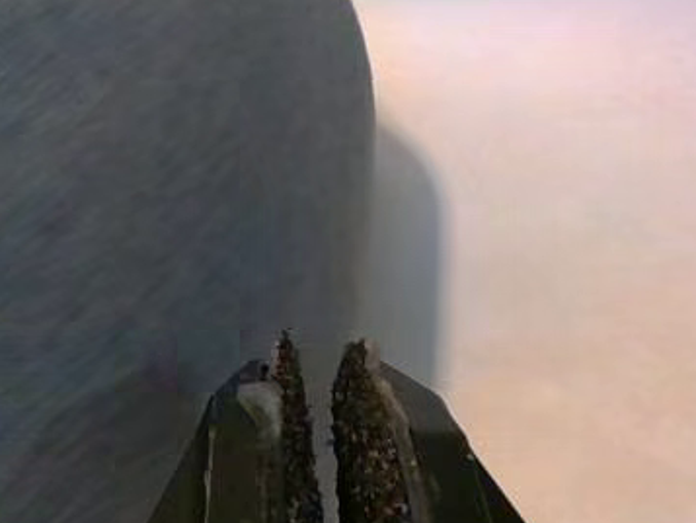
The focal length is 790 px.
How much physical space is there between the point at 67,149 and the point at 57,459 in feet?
0.168

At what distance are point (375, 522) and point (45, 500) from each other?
0.175ft

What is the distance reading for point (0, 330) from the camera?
0.361 ft

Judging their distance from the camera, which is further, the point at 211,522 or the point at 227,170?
the point at 227,170

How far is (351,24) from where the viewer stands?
0.796 ft

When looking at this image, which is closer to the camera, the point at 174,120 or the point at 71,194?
the point at 71,194

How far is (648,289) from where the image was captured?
35.9cm

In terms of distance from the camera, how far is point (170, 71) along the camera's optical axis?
0.154 meters

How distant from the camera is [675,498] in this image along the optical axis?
0.292 m

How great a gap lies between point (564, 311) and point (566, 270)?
0.024m

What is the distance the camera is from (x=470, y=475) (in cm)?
8.2

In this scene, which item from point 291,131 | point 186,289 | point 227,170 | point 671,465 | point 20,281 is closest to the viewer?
point 20,281

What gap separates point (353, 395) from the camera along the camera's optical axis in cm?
9.8

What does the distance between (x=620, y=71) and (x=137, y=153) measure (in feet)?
1.166

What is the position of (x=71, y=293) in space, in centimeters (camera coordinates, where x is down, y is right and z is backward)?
(0.5, -4.3, -11.8)

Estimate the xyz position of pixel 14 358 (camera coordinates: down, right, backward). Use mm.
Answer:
(14, -49, -110)

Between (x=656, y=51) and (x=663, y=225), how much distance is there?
4.24 inches

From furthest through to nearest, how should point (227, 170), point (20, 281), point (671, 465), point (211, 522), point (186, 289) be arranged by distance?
1. point (671, 465)
2. point (227, 170)
3. point (186, 289)
4. point (20, 281)
5. point (211, 522)

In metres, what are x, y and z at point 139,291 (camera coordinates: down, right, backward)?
(0.005, -0.034, -0.126)

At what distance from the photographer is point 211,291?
14.0 cm

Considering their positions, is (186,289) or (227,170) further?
(227,170)

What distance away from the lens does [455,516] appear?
0.253 ft

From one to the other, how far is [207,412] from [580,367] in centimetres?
27.4
